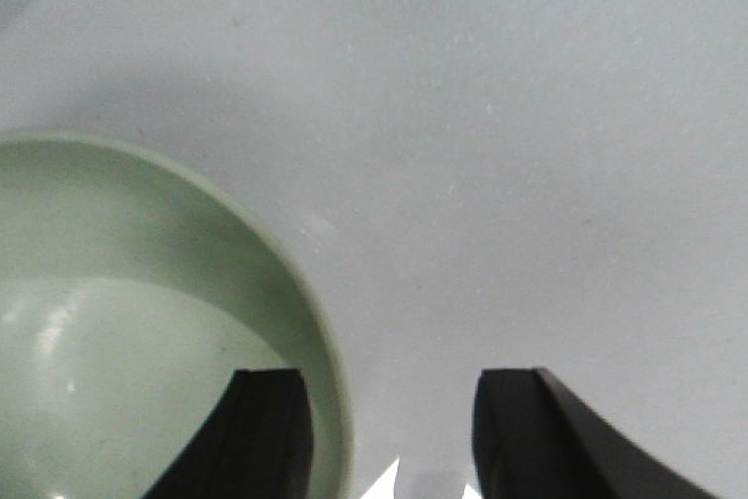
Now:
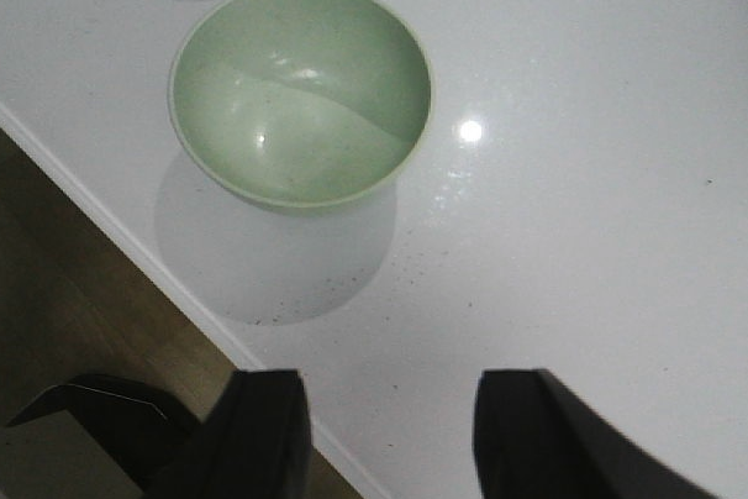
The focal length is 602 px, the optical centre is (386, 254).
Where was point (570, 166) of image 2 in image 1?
[707, 401]
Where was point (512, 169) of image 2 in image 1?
hidden
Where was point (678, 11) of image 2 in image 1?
out of view
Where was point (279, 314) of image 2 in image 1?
out of view
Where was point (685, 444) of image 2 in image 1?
out of view
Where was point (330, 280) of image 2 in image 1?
out of view
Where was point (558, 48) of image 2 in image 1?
[686, 98]
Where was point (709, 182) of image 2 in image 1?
out of view
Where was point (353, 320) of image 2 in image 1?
out of view
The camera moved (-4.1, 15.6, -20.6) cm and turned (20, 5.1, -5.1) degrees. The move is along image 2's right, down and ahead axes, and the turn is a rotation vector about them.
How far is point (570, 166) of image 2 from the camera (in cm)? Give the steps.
Match in image 1: (707, 401)
Lens distortion: small
With the camera's turn undone = (707, 401) rotated by (-20, -5.1, 5.1) degrees = (663, 674)
Shift in y = 674 - 166 = 508 px
Pixels from centre = 674 - 254 = 420 px
Depth = (focal length * move down - pixels from centre * move ahead) / shift = (602 * 15.6 - 420 * (-20.6)) / 508 = (9391.2 - (-8652)) / 508 = 18043.2 / 508 = 35.5 cm
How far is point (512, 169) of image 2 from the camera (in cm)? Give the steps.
Match in image 1: hidden, so can't triangulate
Depth: about 35.5 cm
